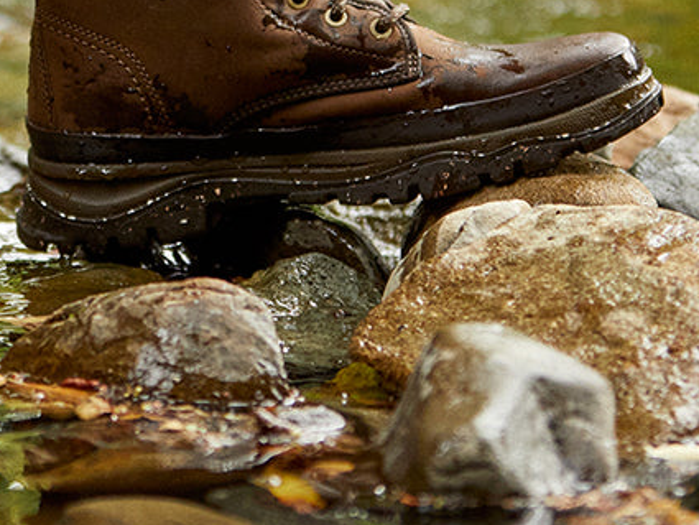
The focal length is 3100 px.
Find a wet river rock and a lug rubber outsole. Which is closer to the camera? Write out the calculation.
Wet river rock: pixel (163, 343), depth ≈ 125.0 cm
Lug rubber outsole: pixel (311, 180), depth ≈ 143.2 cm
Comparison: 125.0 < 143.2
Closer: wet river rock
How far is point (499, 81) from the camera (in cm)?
142.3
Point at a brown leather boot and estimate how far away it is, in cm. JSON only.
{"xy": [257, 50], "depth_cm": 142.7}
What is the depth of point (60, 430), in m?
1.203
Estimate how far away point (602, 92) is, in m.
1.414
